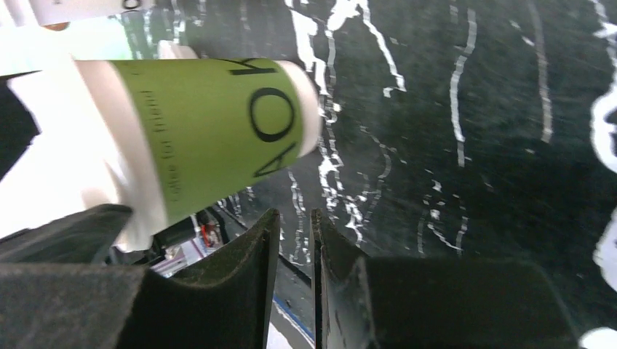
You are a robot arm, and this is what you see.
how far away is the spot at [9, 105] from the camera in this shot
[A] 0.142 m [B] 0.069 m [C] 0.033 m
[A] 0.142 m

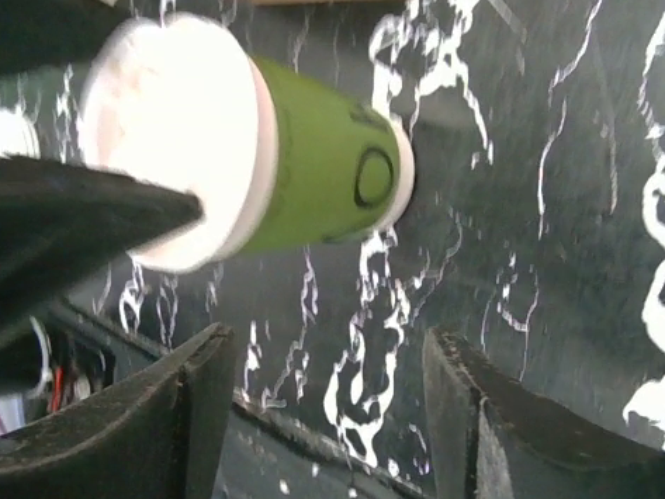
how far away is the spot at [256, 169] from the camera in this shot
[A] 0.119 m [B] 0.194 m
[B] 0.194 m

